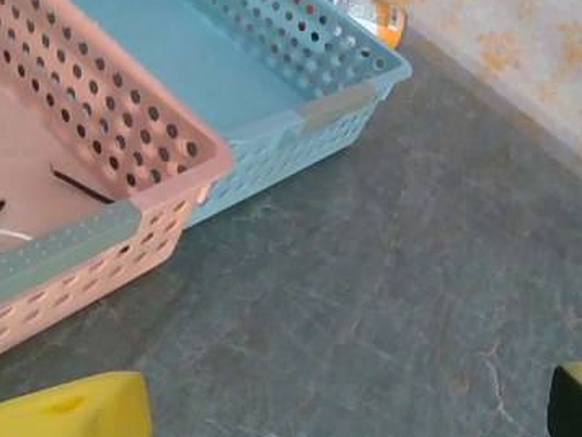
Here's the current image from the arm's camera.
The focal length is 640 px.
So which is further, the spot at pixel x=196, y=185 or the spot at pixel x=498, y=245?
the spot at pixel x=498, y=245

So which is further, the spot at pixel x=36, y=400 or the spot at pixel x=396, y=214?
the spot at pixel x=396, y=214

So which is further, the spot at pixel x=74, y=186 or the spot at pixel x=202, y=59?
the spot at pixel x=202, y=59

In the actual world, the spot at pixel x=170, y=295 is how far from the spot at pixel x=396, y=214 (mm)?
193 mm

